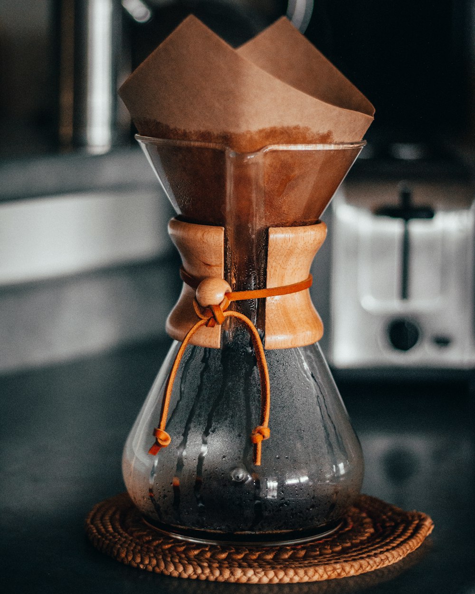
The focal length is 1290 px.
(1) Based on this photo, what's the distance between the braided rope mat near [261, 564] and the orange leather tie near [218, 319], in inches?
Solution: 5.2 inches
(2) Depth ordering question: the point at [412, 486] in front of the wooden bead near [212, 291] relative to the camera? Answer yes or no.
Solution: no
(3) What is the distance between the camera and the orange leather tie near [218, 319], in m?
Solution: 0.675 metres
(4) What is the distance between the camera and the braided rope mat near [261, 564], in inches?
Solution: 26.8 inches
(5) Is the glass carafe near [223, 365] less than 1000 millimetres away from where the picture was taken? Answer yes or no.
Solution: yes
